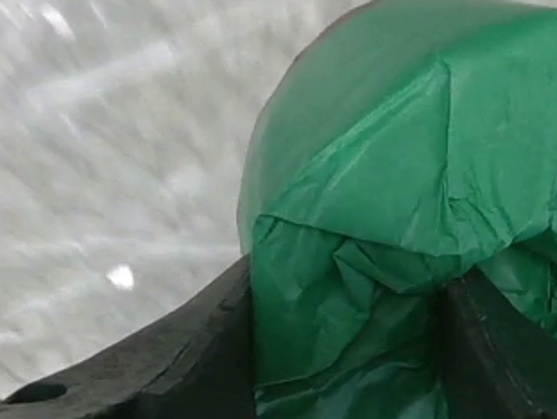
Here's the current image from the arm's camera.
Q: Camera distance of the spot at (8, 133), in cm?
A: 29.0
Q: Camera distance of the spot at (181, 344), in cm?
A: 9.5
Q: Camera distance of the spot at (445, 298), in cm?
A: 11.8
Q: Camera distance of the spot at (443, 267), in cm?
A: 12.0
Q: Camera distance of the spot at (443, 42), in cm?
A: 11.6
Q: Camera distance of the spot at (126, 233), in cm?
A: 30.6
